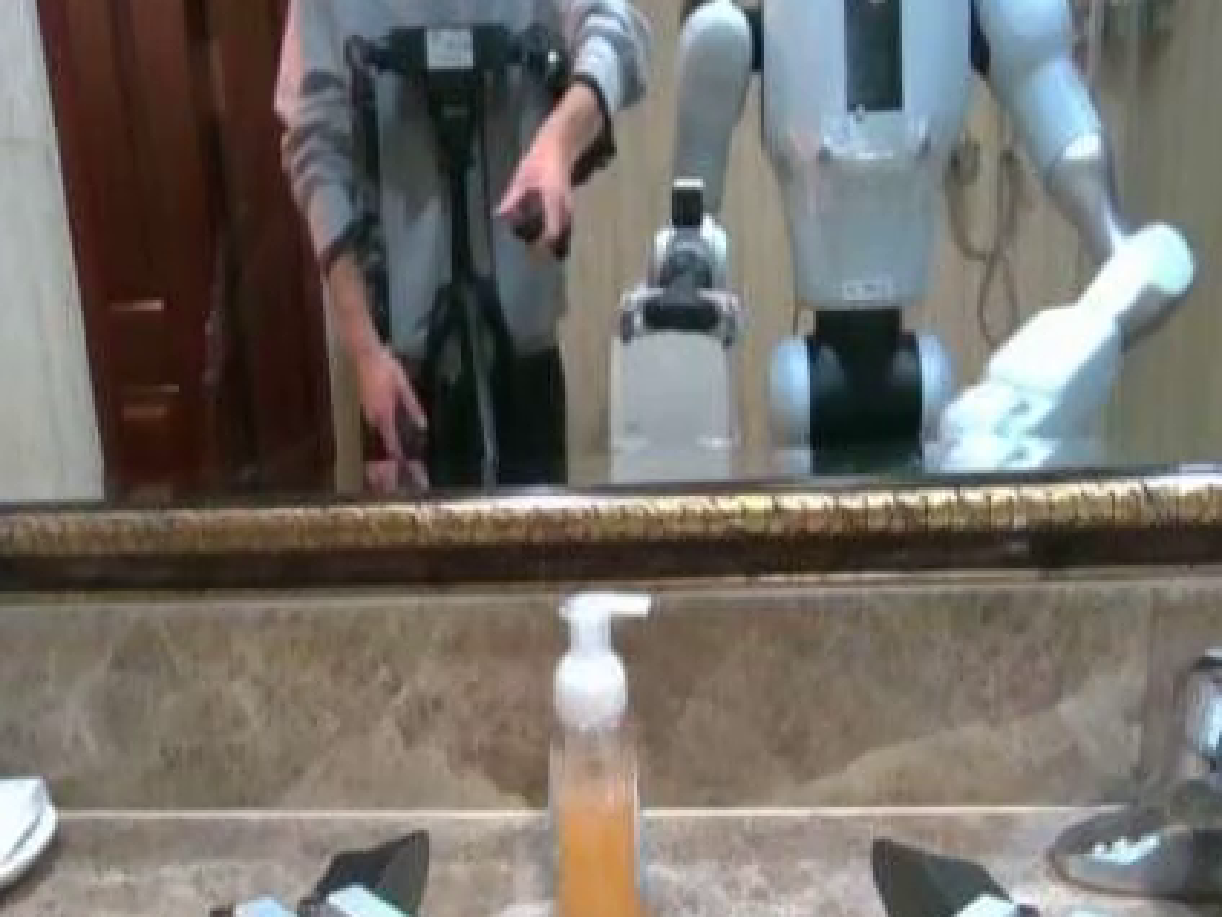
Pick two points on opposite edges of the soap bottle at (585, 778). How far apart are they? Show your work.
Physical size: about 4.0 cm
Edges: (551, 778), (638, 779)
Apparent size = sqrt((638 - 551)^2 + (779 - 778)^2) = 87 px
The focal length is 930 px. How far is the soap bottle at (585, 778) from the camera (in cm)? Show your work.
Depth = focal length * physical size / apparent size = 930 * 4.0 / 87 = 42.8 cm
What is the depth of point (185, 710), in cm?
53.7
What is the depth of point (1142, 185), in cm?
219.6
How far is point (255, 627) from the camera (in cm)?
52.6
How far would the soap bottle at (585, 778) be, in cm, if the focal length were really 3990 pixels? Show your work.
Depth = focal length * physical size / apparent size = 3990 * 4.0 / 87 = 183.4 cm
